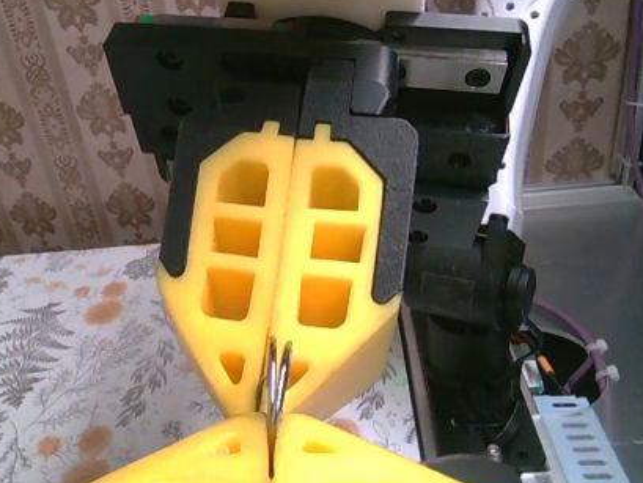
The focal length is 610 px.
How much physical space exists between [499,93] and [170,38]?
0.267 ft

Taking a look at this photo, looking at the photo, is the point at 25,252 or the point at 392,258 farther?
the point at 25,252

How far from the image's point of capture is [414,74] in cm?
15.2

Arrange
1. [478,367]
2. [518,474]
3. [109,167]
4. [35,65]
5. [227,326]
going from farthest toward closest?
[109,167]
[35,65]
[478,367]
[518,474]
[227,326]

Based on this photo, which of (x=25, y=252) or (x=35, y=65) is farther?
(x=25, y=252)

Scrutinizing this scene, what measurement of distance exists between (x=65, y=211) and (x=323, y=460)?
31.83 inches

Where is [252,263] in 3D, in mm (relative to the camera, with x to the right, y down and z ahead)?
(-14, 4, 124)

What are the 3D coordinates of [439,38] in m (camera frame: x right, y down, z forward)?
(0.028, -0.049, 0.150)

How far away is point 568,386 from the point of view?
0.510 m

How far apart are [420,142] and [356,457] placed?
3.97 inches

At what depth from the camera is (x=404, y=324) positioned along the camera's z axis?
57.0 centimetres

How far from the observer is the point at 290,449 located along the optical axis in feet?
0.260

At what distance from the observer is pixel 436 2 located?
64.7cm

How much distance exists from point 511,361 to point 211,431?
17.83 inches

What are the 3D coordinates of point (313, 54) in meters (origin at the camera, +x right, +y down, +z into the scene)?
(-0.002, -0.043, 0.140)

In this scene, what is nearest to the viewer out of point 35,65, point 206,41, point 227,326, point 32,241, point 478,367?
point 227,326

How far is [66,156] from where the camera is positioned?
758 mm

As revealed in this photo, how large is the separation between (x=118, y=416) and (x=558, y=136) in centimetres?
57.9

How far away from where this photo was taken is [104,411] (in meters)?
0.521

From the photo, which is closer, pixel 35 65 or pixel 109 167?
pixel 35 65

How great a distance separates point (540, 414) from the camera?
0.489 m

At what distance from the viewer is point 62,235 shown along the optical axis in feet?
2.703

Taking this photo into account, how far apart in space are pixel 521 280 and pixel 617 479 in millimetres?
147
